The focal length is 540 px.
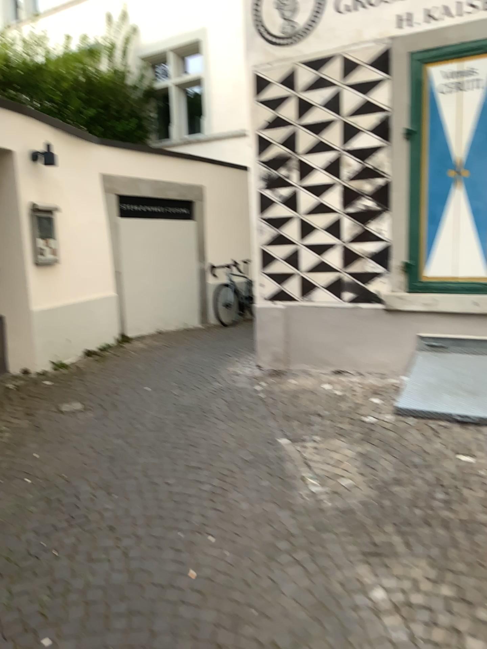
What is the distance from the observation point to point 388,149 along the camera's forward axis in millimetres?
4504

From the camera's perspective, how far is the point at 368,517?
2775 millimetres

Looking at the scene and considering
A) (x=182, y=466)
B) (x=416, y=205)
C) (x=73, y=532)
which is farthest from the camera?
(x=416, y=205)

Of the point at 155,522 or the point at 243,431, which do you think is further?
the point at 243,431

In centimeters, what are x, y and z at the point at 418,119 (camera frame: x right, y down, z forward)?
(140, -164, 436)

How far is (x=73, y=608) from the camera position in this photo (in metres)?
2.10

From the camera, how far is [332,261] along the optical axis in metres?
4.92

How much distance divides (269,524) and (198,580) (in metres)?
0.55

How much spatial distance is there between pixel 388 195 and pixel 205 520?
3094mm

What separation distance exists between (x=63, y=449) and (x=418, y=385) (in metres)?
2.62

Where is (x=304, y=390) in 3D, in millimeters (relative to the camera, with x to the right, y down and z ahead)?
(524, 594, 4738)

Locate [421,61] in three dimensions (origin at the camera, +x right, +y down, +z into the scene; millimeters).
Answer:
(1402, -2080, 4297)

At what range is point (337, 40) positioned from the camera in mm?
4676

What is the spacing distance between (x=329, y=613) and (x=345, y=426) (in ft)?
6.18

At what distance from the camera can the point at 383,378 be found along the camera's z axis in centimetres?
472

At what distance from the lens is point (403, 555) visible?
8.04 ft

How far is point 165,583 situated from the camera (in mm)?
2258

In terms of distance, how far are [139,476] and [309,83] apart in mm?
3682

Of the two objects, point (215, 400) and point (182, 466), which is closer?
point (182, 466)

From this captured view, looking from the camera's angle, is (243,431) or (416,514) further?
(243,431)

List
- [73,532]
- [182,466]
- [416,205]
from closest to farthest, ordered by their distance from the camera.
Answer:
[73,532] < [182,466] < [416,205]

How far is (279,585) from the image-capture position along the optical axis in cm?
228

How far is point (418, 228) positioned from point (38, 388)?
3590 millimetres
